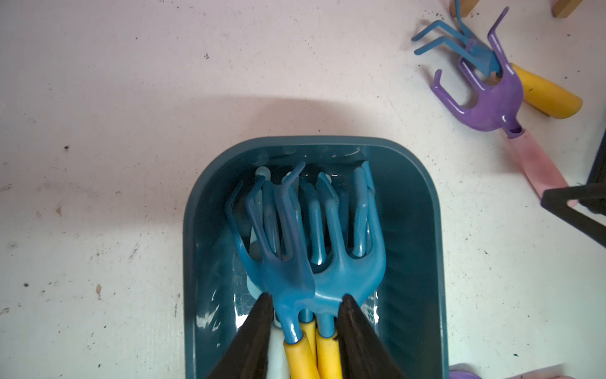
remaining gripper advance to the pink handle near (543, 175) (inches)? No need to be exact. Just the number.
6

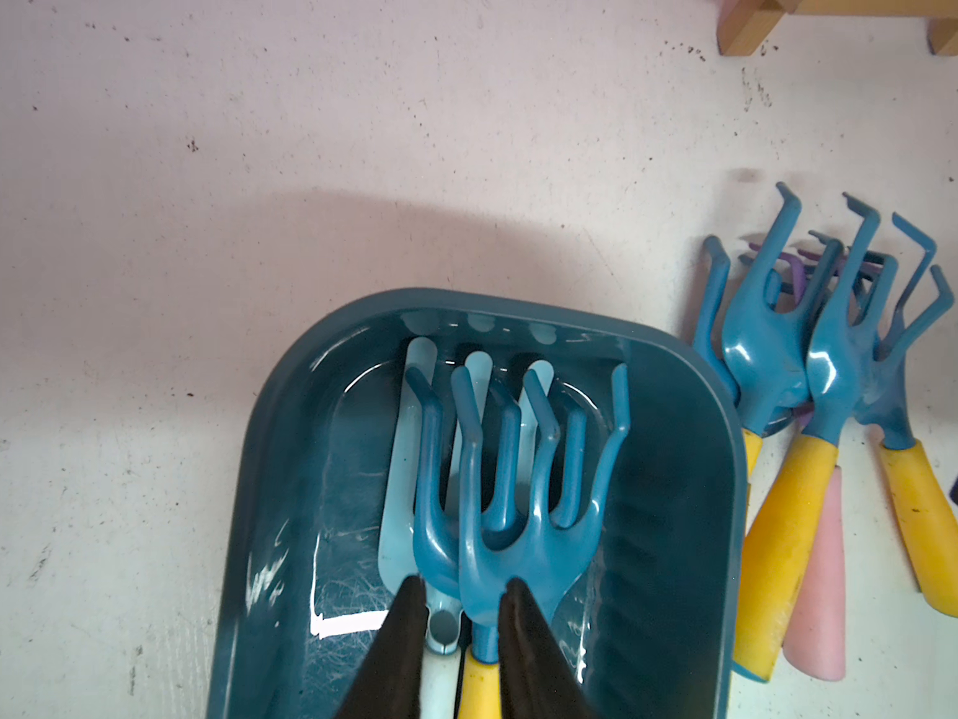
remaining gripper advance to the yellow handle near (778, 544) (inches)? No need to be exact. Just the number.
3

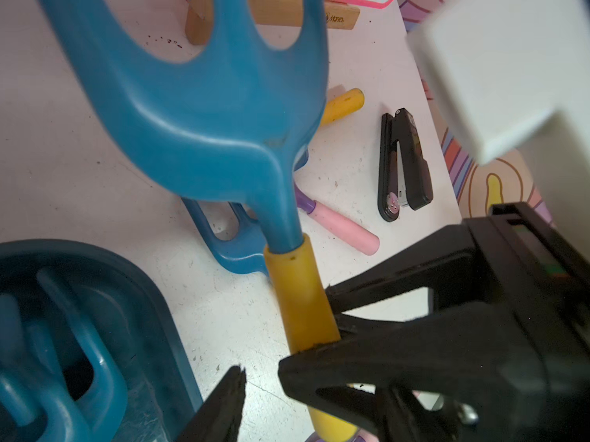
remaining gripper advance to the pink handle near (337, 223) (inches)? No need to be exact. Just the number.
8

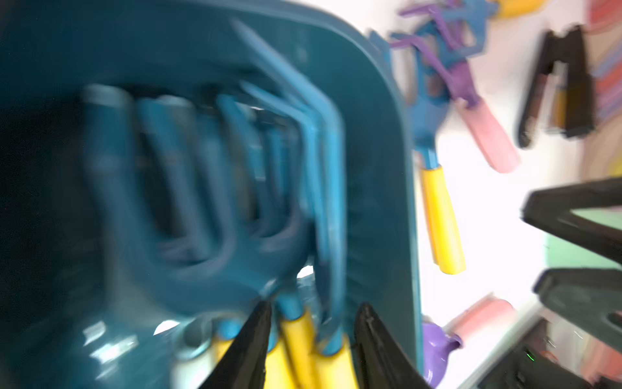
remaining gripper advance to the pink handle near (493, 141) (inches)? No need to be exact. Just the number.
7

